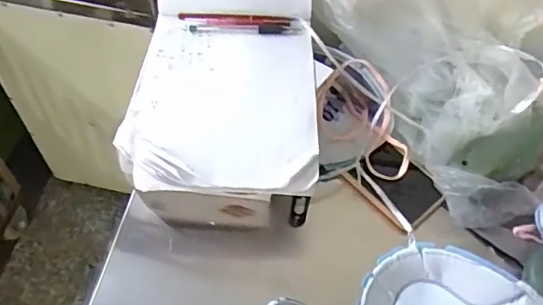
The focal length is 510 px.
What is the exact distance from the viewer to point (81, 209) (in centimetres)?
141.7

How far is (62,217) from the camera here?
4.618 feet

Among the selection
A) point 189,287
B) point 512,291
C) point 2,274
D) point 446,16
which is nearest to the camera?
point 512,291

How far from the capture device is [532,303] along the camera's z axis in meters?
0.406

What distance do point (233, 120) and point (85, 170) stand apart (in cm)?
94.1

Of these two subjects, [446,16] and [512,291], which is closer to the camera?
[512,291]

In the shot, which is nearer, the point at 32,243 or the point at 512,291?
the point at 512,291

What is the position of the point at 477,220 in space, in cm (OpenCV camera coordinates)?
(23.8, 7.9, 58.7)

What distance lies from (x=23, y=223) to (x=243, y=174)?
1065 millimetres

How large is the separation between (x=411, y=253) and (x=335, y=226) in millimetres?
203

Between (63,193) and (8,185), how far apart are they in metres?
0.195

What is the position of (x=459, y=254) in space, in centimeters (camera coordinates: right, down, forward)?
(15.9, 8.7, 43.2)

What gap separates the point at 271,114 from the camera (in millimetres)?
558

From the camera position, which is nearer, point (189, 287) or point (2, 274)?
point (189, 287)

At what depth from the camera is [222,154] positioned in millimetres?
523

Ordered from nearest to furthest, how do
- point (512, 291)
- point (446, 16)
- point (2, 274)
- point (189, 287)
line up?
point (512, 291)
point (189, 287)
point (446, 16)
point (2, 274)

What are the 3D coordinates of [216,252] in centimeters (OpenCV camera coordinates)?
(-6.5, 11.7, 59.5)

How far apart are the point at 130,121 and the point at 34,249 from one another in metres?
0.987

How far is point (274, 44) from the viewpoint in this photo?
2.017 feet

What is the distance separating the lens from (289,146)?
533mm

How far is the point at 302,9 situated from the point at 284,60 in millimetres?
84

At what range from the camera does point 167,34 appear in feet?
2.027

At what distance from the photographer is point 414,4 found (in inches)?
25.04
